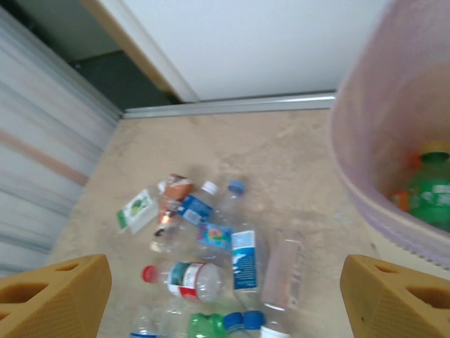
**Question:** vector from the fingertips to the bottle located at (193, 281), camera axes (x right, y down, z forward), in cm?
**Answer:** [-5.0, 15.1, 35.5]

